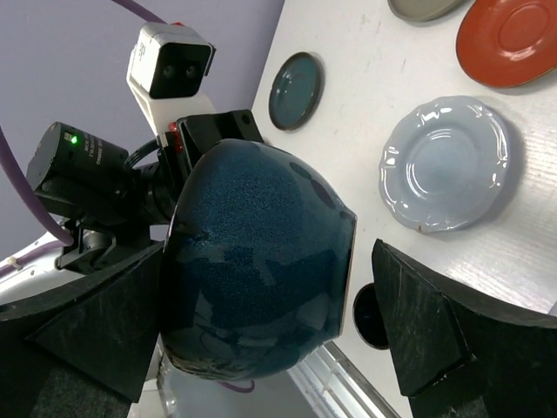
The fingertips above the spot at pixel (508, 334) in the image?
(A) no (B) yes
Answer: B
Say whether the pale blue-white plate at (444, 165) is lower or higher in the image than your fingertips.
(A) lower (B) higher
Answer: B
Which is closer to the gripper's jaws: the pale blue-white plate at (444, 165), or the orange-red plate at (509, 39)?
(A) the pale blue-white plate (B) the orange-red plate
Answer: A
